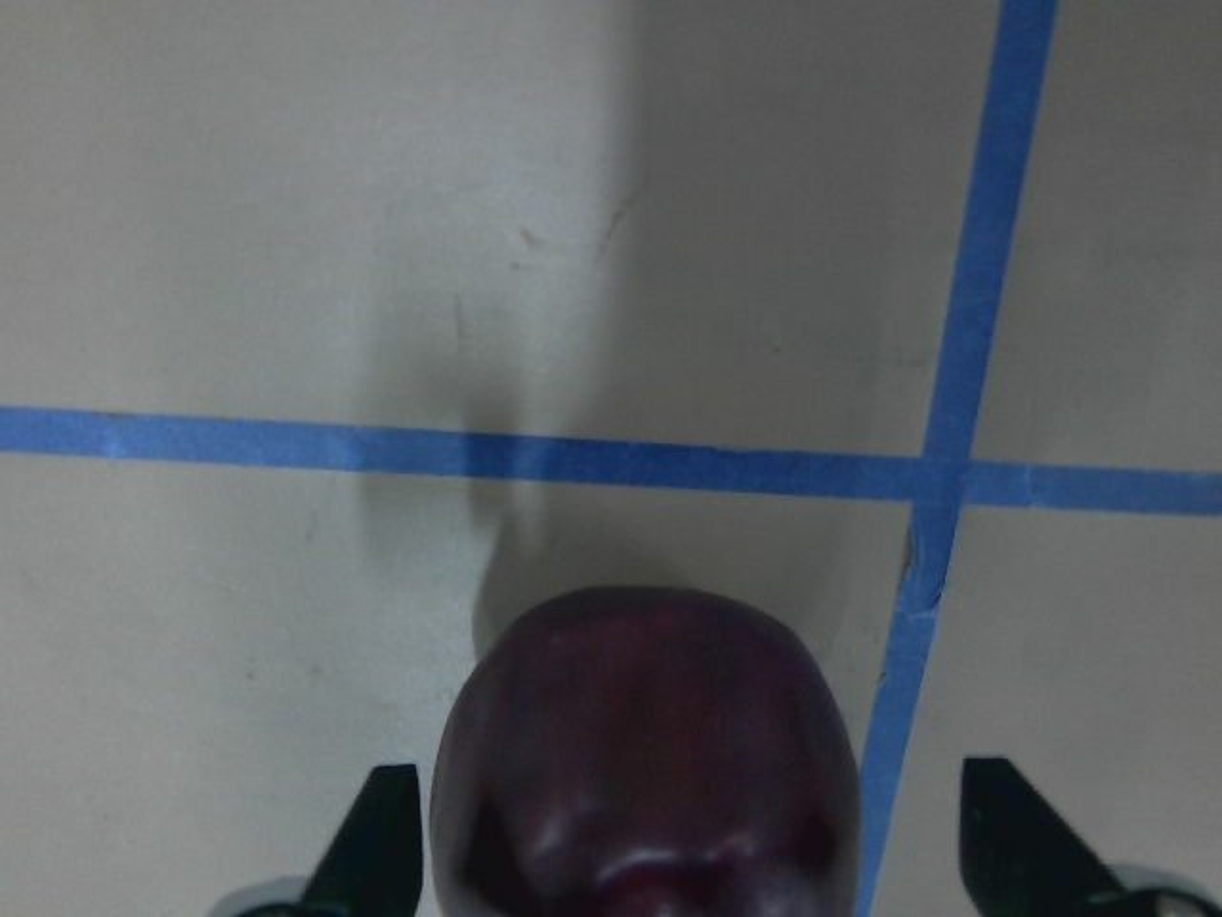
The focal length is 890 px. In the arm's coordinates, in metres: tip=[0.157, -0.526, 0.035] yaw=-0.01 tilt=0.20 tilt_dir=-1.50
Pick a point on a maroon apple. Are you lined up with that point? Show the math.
Maroon apple: pixel (646, 755)
Spot straight below the gripper: (668, 660)
Offset right in the picture ≈ -0.008 m
Offset up in the picture ≈ 0.021 m (measured parallel to the ground, though from here the point appears below the landing spot)
Picture right, in the arm's axes = (cos(yaw), sin(yaw)) = (cos(-0.01), sin(-0.01)) = (1.000, -0.010)
Picture up, in the arm's axes = (-sin(yaw), cos(yaw)) = (0.010, 1.000)
Move = offset right × picture right + offset up × picture up = -0.008 × (1.000, -0.010) + 0.021 × (0.010, 1.000) = (-0.008, 0.021) m
Goal = tip + move = (0.157, -0.526) + (-0.008, 0.021) = (0.149, -0.505) m
Length of the move = √((-0.008)² + 0.021²) = 0.022 m
Lined up (within 0.02 m)? 0.022 ≥ 0.02, so no
